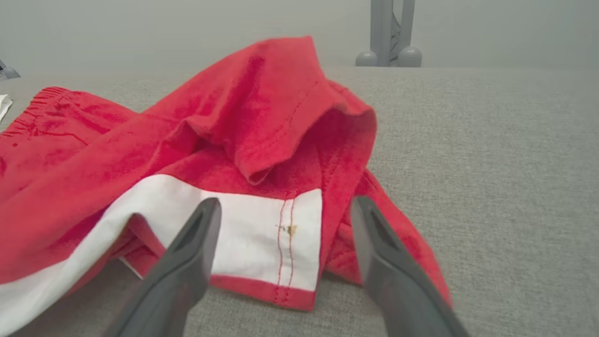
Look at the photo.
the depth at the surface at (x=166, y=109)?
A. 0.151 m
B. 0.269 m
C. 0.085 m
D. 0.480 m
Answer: A
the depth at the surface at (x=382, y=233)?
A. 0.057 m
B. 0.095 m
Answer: B
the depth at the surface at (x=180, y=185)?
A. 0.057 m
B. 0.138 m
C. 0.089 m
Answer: B
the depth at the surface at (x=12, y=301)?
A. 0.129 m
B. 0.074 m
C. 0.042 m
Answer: A
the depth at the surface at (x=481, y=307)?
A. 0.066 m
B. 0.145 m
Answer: B
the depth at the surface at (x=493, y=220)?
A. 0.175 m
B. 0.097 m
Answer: A
